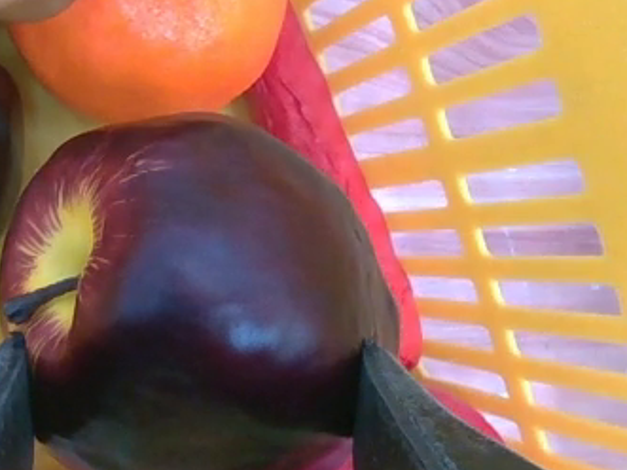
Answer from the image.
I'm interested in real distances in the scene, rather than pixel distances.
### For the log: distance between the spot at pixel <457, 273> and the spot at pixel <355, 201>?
That's roughly 37 mm.

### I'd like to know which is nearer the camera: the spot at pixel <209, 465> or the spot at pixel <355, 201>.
The spot at pixel <209, 465> is the nearer one.

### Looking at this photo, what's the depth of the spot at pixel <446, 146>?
225 mm or so.

